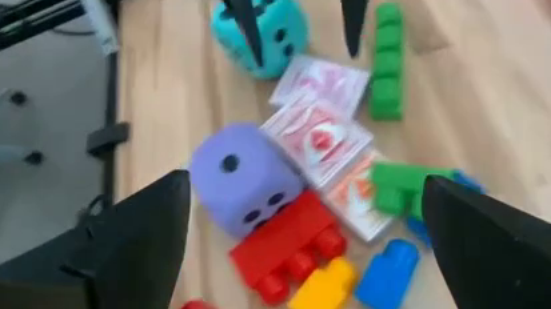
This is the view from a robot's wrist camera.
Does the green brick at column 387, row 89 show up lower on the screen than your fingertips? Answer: No
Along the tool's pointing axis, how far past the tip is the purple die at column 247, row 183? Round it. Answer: 22 cm
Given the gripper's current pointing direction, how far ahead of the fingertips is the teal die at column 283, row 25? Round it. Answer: 37 cm
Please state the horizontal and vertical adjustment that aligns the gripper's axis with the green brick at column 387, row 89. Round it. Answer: Right 10 cm, then down 6 cm
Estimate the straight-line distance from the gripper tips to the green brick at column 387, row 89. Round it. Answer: 32 cm
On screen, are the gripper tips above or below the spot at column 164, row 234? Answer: Above
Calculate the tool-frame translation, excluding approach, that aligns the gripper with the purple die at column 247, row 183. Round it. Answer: Left 3 cm, then down 12 cm
